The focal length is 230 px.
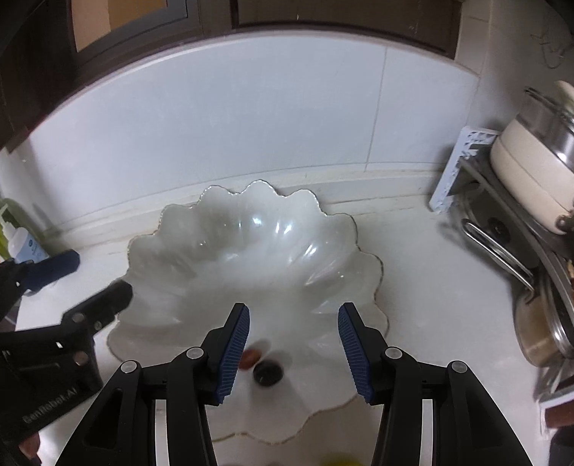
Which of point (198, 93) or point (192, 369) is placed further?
point (198, 93)

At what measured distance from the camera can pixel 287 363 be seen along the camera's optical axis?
0.682ft

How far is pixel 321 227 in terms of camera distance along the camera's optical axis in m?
0.269

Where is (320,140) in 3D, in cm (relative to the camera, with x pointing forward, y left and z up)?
(29.7, -4.4, 12.5)

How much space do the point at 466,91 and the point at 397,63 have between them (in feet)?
0.472

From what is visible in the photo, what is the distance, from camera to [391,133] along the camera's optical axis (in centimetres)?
29.7

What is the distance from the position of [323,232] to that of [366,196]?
0.146 metres

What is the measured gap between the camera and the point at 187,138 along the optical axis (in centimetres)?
25.9

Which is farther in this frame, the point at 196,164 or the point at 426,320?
the point at 196,164

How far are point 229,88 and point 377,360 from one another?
277mm

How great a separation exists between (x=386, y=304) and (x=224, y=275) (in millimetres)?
202

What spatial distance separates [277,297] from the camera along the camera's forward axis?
10.28 inches

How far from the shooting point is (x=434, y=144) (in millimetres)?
315

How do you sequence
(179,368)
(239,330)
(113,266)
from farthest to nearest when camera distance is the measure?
1. (113,266)
2. (239,330)
3. (179,368)

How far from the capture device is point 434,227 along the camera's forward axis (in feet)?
1.092

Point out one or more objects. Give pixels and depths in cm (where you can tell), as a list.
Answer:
- dish rack [548,257]
- reddish-brown fruit [251,357]: 20.5 cm
- cream pot [537,178]
- dark round fruit [268,372]: 18.5 cm

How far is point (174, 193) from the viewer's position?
0.317 meters

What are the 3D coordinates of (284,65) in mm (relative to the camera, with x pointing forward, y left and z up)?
(211, 4, 187)
